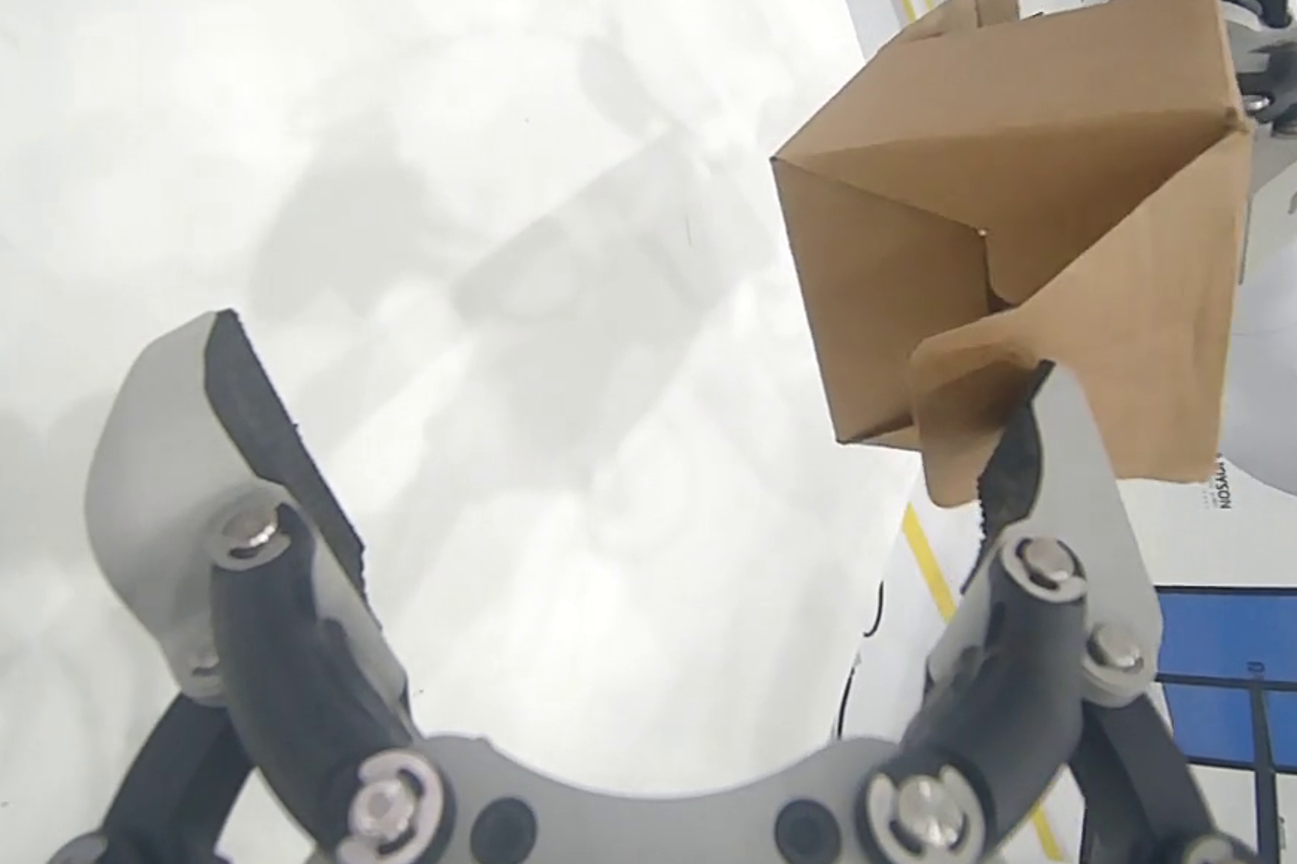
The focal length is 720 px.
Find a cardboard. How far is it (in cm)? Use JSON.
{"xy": [1009, 192], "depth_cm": 13.0}
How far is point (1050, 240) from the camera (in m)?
0.131
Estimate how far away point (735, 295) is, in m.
0.401
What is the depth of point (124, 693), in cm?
15.9
